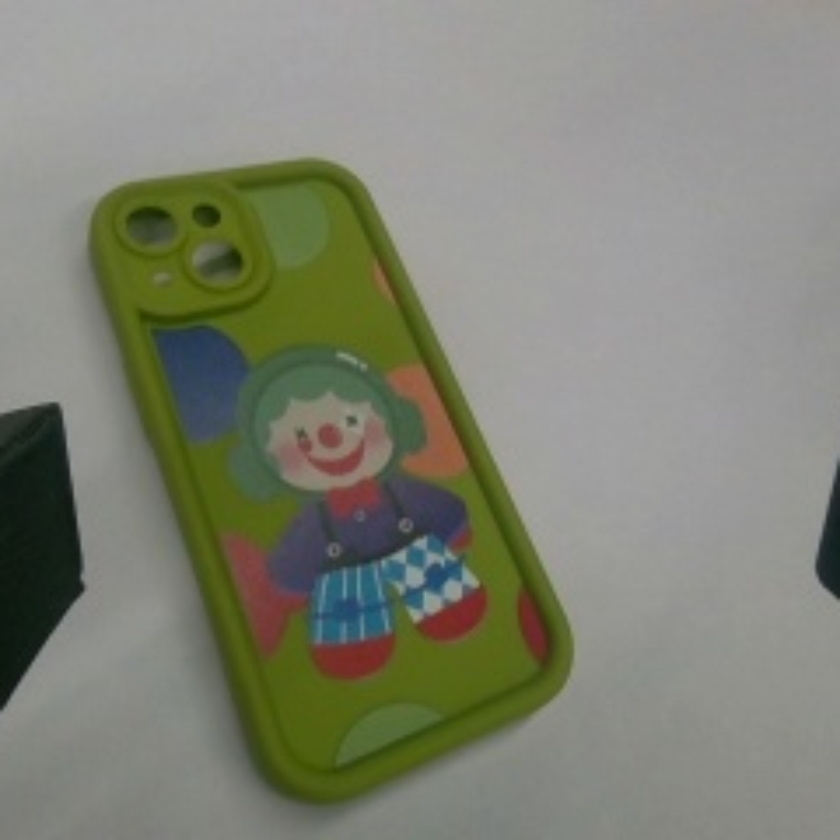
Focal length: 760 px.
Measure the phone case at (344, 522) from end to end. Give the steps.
Physical span ≈ 15.0 cm
Opposite edges: (206, 177), (437, 755)
Span in pixels = √((437 - 206)² + (755 - 177)²) = 622 px
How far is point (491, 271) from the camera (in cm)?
22.7
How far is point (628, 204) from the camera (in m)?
0.255
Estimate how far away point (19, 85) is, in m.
0.209
